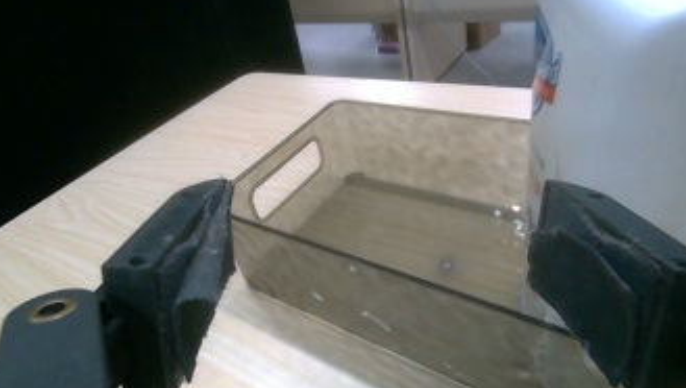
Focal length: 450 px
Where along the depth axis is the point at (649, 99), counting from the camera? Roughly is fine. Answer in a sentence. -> The z-distance from the camera to the point at (649, 99) is 0.12 meters.
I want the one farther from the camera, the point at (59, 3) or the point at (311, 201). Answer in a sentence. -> Out of the point at (59, 3) and the point at (311, 201), the one further from the camera is the point at (59, 3).
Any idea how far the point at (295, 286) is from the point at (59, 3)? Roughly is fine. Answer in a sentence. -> A straight line from the point at (295, 286) to the point at (59, 3) would be 1.21 meters long.
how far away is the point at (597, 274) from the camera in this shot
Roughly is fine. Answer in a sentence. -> The estimated depth of the point at (597, 274) from the camera is 0.08 meters.
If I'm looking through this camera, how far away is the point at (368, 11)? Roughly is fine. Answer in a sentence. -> Along the camera's viewing axis, the point at (368, 11) is 1.72 meters out.
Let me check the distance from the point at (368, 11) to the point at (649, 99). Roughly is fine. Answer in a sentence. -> distance from the point at (368, 11) to the point at (649, 99) is roughly 1.74 meters
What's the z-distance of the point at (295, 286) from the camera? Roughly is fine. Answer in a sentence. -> The point at (295, 286) is at a depth of 0.29 meters.
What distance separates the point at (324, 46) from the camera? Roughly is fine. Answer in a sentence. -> Relative to the camera, the point at (324, 46) sits at a depth of 2.62 meters.
